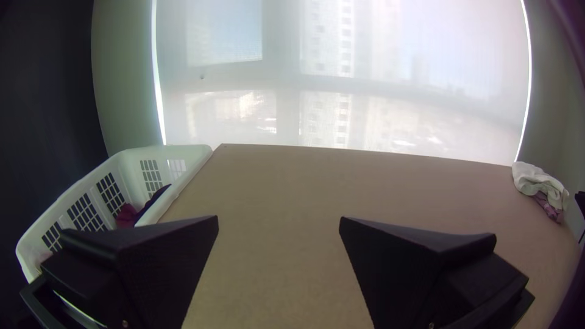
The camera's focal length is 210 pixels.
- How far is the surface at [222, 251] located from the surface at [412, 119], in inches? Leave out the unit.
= 31.2
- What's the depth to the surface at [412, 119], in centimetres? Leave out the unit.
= 68.0
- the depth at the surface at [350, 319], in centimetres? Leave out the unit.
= 16.6
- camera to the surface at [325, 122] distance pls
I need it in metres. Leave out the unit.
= 0.750
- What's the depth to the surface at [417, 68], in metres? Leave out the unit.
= 0.589
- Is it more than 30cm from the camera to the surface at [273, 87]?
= yes
